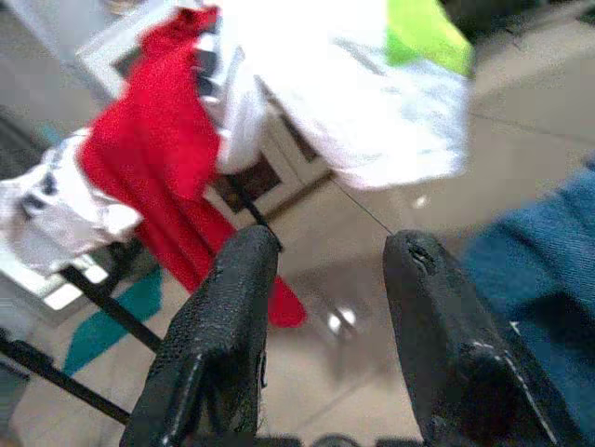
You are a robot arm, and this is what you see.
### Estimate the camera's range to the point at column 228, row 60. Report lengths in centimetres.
31.9 centimetres.

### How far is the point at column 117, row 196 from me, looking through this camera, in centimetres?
42.4 centimetres.

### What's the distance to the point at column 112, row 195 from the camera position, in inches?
16.7 inches.

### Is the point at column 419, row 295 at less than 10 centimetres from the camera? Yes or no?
Yes.

